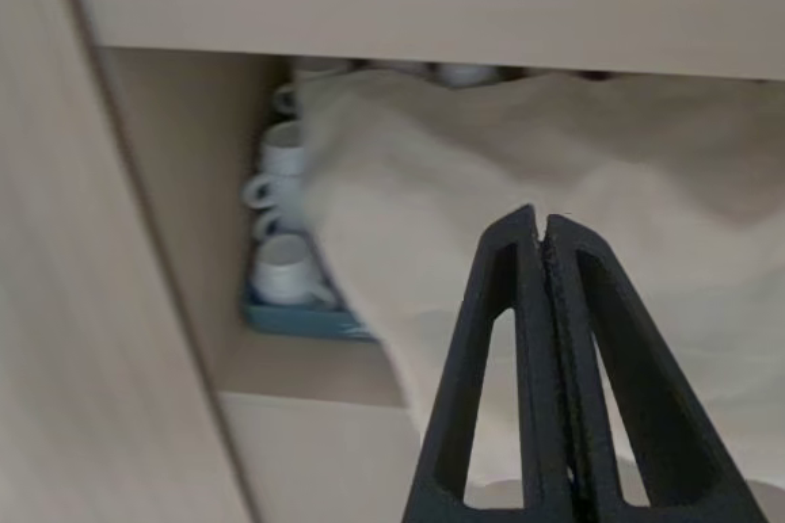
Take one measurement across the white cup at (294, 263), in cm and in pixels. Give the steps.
Real span ≈ 7.3 cm
Endpoints: (293, 305), (296, 235)
Span in the image = √((296 - 293)² + (305 - 235)²) = 70 px
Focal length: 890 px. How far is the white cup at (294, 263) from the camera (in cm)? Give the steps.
Distance from the camera = focal length · real span / span in the image = 890 · 7.3 / 70 = 92.8 cm
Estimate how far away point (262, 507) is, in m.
1.033
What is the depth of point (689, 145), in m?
0.817
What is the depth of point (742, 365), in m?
0.820
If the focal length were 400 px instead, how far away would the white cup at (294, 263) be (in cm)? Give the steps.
Distance from the camera = focal length · real span / span in the image = 400 · 7.3 / 70 = 41.7 cm
